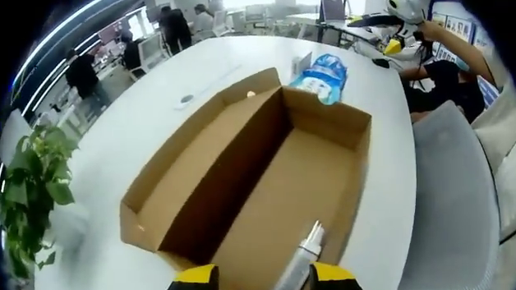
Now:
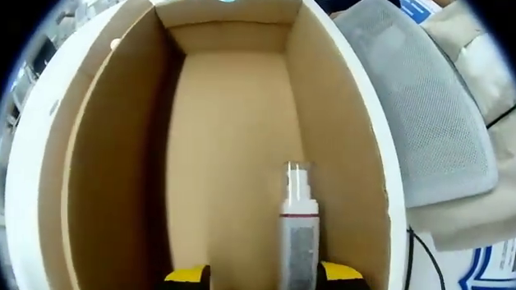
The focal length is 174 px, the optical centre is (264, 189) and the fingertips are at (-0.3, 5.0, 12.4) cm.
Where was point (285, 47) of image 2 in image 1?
[355, 147]
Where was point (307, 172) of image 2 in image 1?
[326, 232]
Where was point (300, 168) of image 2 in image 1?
[321, 227]
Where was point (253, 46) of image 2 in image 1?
[336, 139]
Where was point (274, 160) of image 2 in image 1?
[314, 216]
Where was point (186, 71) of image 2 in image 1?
[290, 138]
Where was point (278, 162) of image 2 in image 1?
[315, 219]
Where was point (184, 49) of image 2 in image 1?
[293, 123]
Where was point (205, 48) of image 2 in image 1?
[306, 128]
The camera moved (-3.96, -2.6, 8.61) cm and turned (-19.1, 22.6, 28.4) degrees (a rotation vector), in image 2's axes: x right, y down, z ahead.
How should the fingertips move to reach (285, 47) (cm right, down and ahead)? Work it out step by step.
In image 1: (355, 147)
Lens distortion: too large to triangulate
Depth by eye ≈ 16.1 cm
Right of the camera ≈ 2.6 cm
Down from the camera ≈ -17.6 cm
Offset = (right, down, depth) - fingertips = (2.6, -17.6, 16.1) - (-0.3, 5.0, 12.4) = (2.9, -22.6, 3.7) cm
If I closed now, would that point be between the fingertips? no
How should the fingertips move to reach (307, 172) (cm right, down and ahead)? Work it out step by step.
In image 1: (326, 232)
Lens distortion: too large to triangulate
Depth by eye ≈ 13.6 cm
Right of the camera = (x - centre x) * depth / focal length = (307 - 264) * 13.6 / 174 = 3.4 cm
Down from the camera = (y - centre y) * depth / focal length = (172 - 189) * 13.6 / 174 = -1.3 cm
Offset = (right, down, depth) - fingertips = (3.4, -1.3, 13.6) - (-0.3, 5.0, 12.4) = (3.7, -6.3, 1.2) cm
If I closed now, would that point be between the fingertips? no
